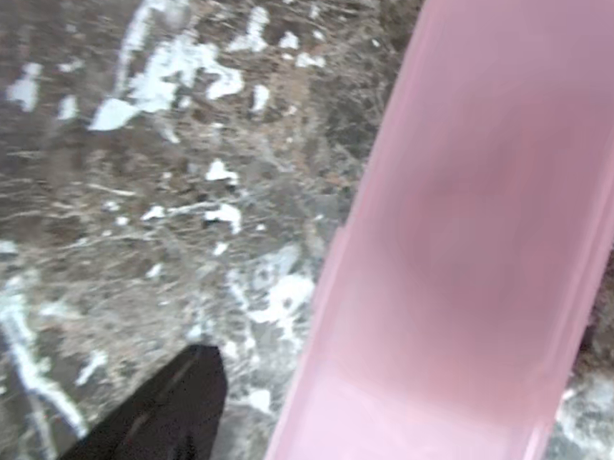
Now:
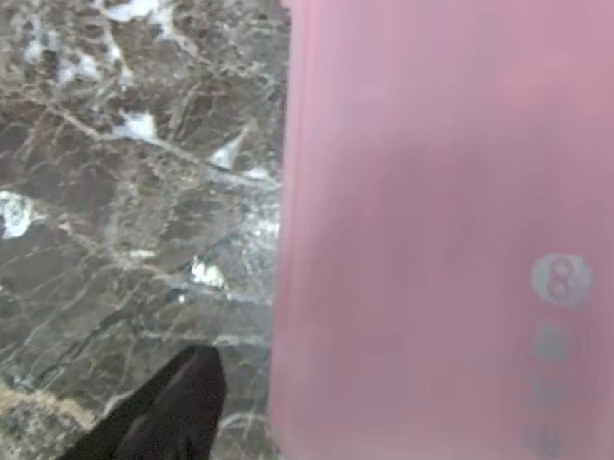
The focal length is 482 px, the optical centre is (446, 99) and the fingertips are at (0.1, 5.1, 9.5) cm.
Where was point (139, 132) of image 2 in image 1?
[257, 402]
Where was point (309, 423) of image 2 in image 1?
out of view
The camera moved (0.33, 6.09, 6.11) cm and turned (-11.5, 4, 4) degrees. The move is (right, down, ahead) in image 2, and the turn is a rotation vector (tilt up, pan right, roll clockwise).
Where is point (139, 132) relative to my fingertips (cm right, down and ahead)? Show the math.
Match in image 1: (257, 402)
Lens distortion: small, but non-square pixels can throw off triangulation
Estimated depth ≈ 11.8 cm
Right of the camera = (x - centre x) · depth / focal length = (139 - 446) · 11.8 / 482 = -7.5 cm
Down from the camera = (y - centre y) · depth / focal length = (132 - 99) · 11.8 / 482 = 0.8 cm
Offset = (right, down, depth) - fingertips = (-7.5, 0.8, 11.8) - (0.1, 5.1, 9.5) = (-7.6, -4.3, 2.3) cm
If I closed now, would that point be between the fingertips? no
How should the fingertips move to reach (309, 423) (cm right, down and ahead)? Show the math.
Match in image 1: out of view, so can't triangulate
Estimated depth ≈ 11.4 cm
Right of the camera ≈ -3.3 cm
Down from the camera ≈ 7.2 cm
Offset = (right, down, depth) - fingertips = (-3.3, 7.2, 11.4) - (0.1, 5.1, 9.5) = (-3.4, 2.1, 1.9) cm
If I closed now, would that point be between the fingertips? no
